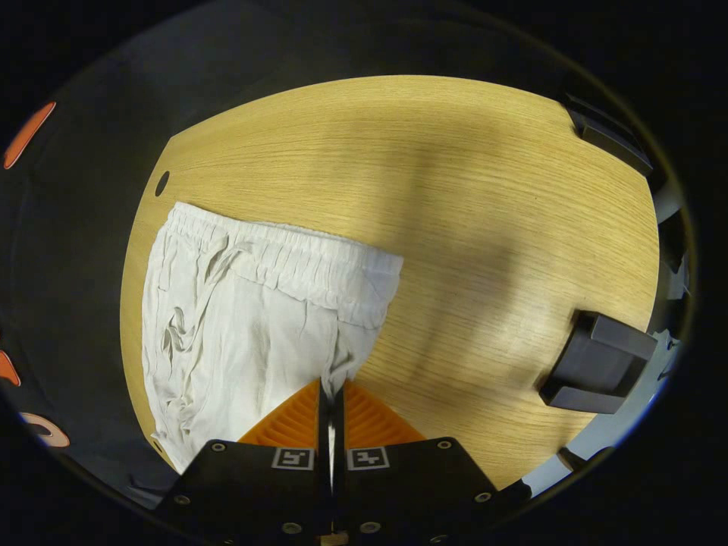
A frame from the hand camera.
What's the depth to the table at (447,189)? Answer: It's roughly 5.3 inches from the lens.
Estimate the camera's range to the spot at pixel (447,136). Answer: The camera is 5.4 inches from the spot at pixel (447,136).
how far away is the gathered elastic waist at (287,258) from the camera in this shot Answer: About 6.5 inches.
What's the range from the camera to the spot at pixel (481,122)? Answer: Roughly 5.0 inches from the viewpoint.
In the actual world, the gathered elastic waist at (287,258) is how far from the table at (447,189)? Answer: Straight line: 4.7 inches.
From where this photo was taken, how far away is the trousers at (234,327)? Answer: The trousers at (234,327) sits about 6.8 inches away.
